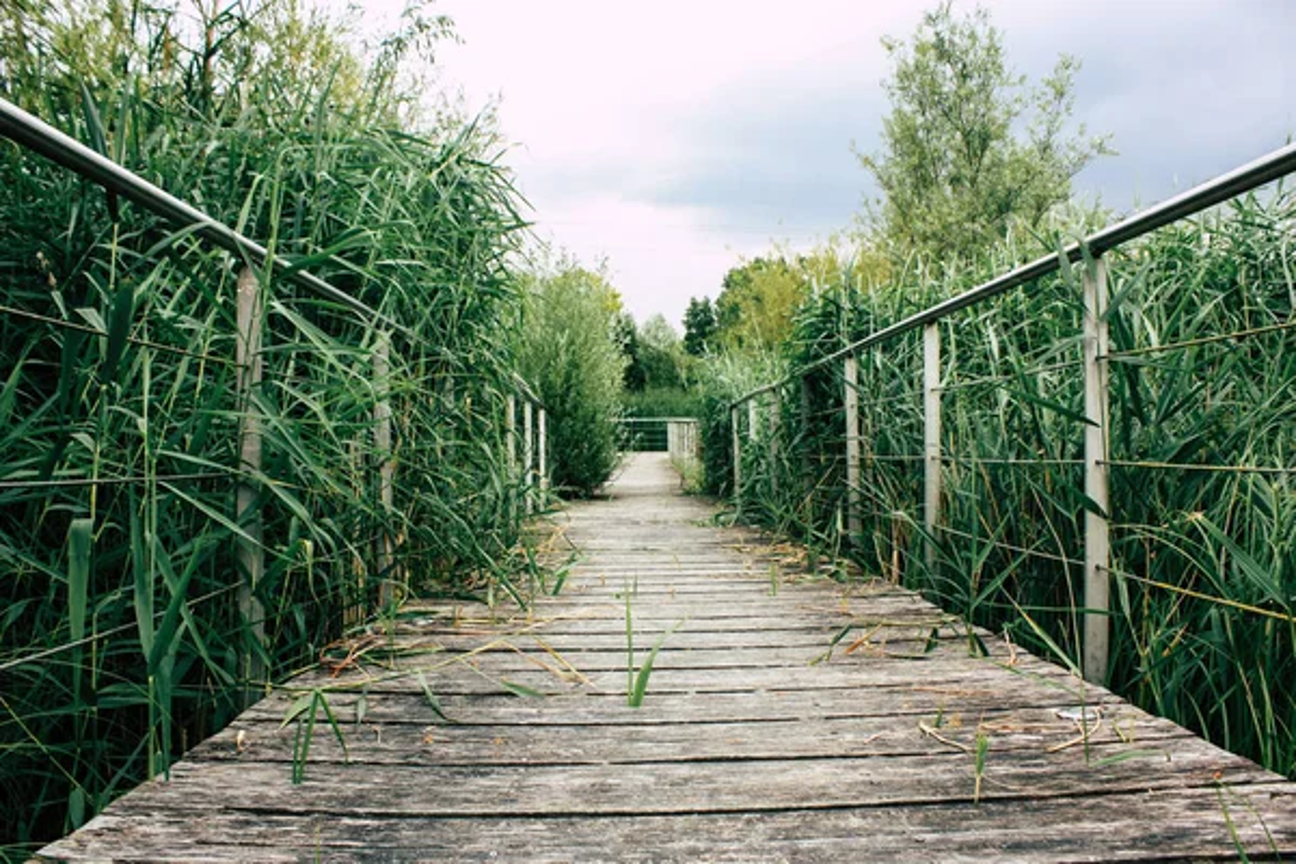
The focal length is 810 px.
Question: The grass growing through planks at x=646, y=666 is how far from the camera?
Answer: 174.1 centimetres

